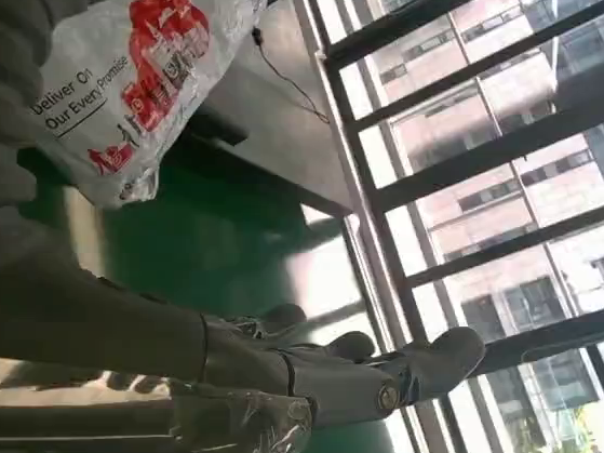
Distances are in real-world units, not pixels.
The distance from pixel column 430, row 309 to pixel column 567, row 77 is 6.0 feet.
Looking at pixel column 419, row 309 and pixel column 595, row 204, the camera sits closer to pixel column 595, row 204.
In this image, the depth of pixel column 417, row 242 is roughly 10.9 feet.
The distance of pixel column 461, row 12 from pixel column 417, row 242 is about 5.9 feet.
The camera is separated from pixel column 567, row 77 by 9.6 feet.
